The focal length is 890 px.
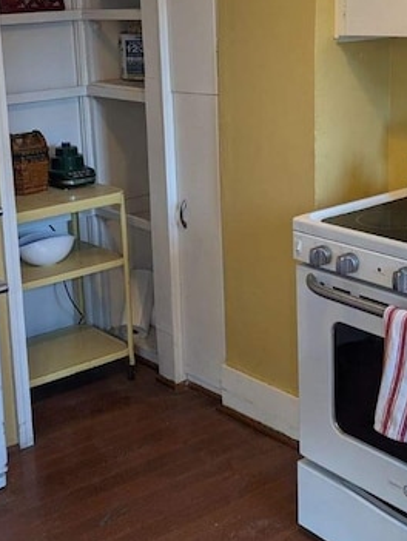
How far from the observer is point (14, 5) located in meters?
3.17

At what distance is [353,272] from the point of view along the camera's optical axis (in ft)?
6.89

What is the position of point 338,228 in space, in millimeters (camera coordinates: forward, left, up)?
(2156, -323, 102)

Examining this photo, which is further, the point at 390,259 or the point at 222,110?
the point at 222,110

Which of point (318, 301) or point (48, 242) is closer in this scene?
point (318, 301)

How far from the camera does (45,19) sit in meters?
3.17

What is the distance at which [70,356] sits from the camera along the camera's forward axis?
3268 mm

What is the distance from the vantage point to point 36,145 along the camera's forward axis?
316cm

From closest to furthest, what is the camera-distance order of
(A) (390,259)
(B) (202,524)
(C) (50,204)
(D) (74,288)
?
(A) (390,259) → (B) (202,524) → (C) (50,204) → (D) (74,288)

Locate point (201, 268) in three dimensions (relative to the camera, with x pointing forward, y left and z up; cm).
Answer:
(307, 1, 1)

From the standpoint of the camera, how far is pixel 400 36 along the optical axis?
7.76 ft

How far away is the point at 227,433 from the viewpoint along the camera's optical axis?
9.66ft

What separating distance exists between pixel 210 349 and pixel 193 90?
90 centimetres

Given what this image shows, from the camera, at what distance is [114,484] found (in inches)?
106

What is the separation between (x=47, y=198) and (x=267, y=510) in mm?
1305

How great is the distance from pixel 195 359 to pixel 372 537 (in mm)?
1144

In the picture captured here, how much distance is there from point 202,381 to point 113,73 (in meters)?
1.25

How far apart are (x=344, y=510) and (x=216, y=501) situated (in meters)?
0.43

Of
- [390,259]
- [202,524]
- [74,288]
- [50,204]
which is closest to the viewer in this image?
[390,259]

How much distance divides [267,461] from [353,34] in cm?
129

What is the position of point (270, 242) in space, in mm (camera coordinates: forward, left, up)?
(2756, -205, 88)

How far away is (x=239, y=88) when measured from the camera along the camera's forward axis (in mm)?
2712

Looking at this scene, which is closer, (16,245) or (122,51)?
(16,245)
